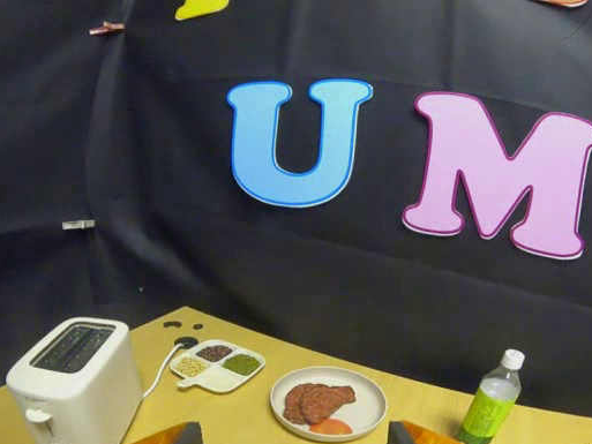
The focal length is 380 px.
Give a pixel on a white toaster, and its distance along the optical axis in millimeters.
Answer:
[75, 390], 344 millimeters

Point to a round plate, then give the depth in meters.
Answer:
(361, 416), 0.540 meters

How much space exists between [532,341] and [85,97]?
1.333 metres

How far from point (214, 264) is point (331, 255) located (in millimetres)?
325

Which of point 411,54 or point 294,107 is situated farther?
point 294,107

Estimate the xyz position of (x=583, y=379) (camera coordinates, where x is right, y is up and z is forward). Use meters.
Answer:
(0.617, -0.351, 0.563)

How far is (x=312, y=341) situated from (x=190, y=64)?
0.846 meters

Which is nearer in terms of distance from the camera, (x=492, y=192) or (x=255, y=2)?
(x=492, y=192)

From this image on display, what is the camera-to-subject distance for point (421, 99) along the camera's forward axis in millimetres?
651

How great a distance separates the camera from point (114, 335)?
1.590ft

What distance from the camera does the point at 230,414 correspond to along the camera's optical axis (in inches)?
21.11

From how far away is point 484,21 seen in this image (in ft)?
1.862

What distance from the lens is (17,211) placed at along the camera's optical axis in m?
0.809

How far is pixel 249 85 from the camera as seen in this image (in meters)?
0.799

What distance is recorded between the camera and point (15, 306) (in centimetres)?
80.7

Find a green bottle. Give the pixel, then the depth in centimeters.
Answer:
(491,400), 41.1 centimeters

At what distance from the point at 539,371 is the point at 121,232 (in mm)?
1136

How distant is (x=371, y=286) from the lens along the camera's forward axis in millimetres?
753

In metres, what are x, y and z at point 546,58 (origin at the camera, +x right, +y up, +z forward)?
(0.453, 0.379, 0.529)
